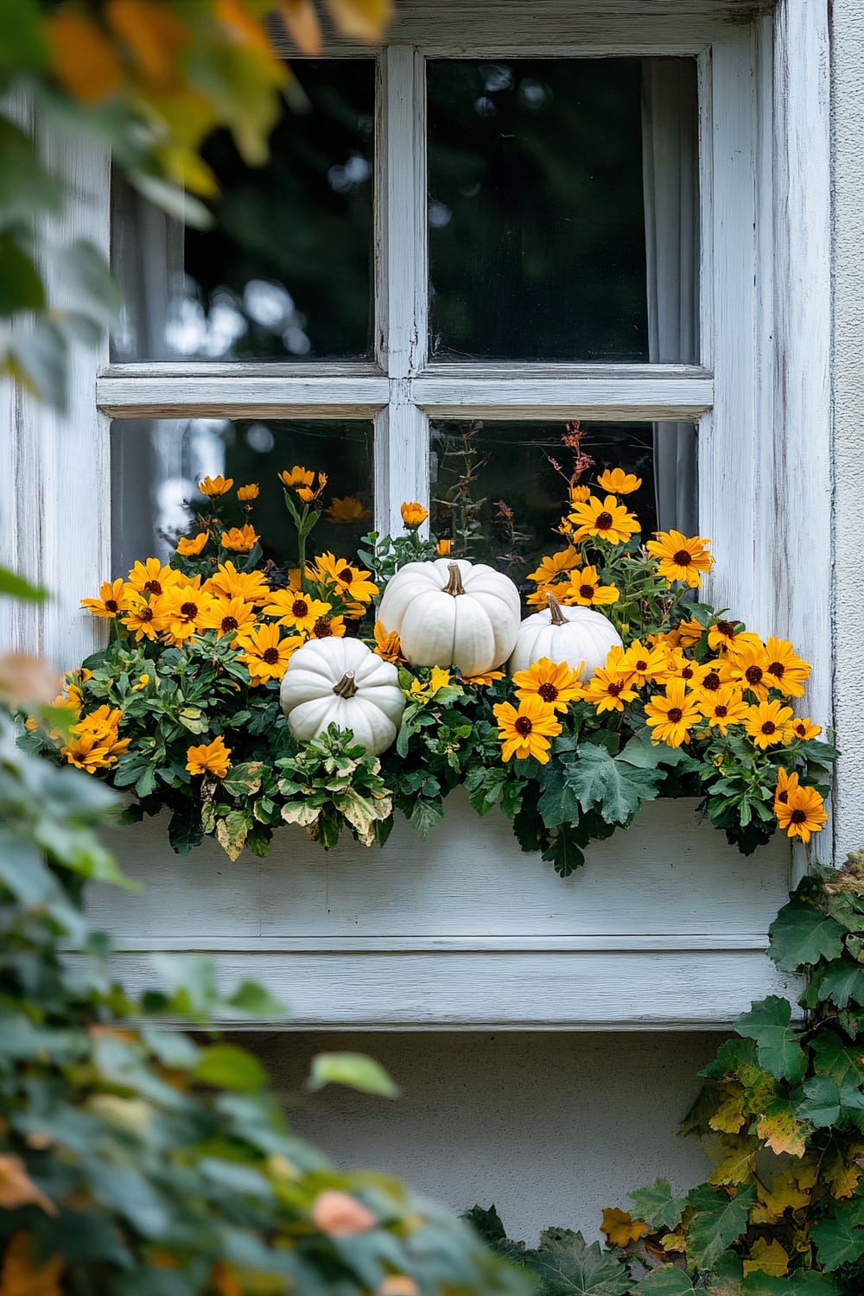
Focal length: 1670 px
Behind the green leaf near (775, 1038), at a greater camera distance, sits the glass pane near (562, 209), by 0.32 metres.
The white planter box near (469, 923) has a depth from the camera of 1.92 metres.
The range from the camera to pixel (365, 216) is 2.19 metres.
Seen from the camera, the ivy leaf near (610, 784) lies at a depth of 1.86 metres.
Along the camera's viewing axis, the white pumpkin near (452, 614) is 1.92 metres out.
